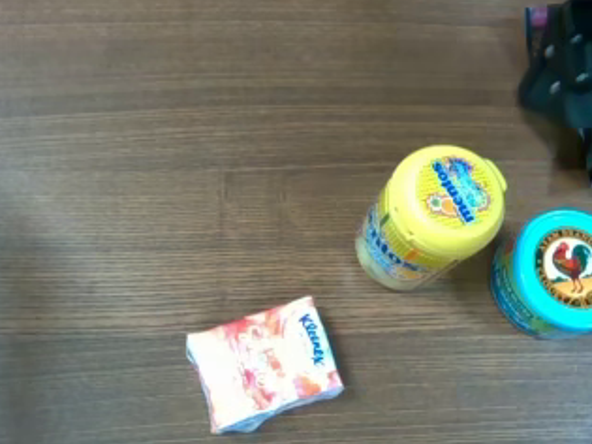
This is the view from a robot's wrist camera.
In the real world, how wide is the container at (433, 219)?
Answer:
5.4 centimetres
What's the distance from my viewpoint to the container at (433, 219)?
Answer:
28.4 centimetres
